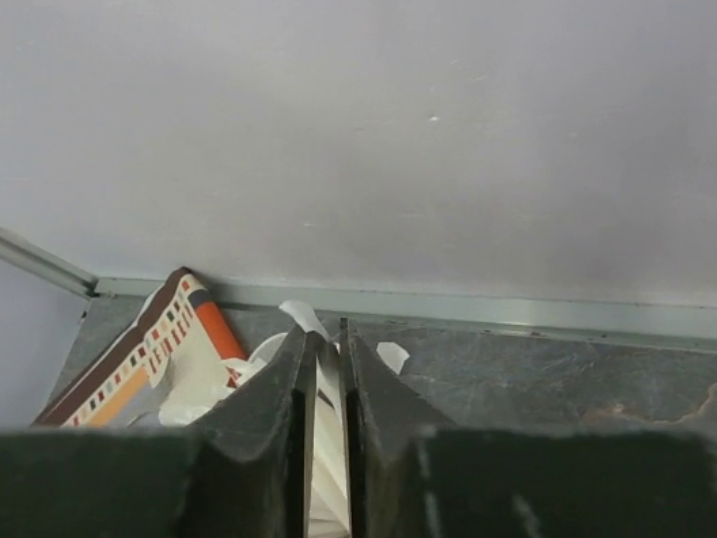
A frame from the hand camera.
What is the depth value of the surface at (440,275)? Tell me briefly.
Around 42.4 cm.
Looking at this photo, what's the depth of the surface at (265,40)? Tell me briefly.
24.2 cm or so.
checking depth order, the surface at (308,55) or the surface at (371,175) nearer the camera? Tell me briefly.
Going with the surface at (308,55).
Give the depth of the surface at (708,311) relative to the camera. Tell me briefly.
I'd say 35.3 cm.
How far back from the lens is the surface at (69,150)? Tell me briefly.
39.5 cm or so.
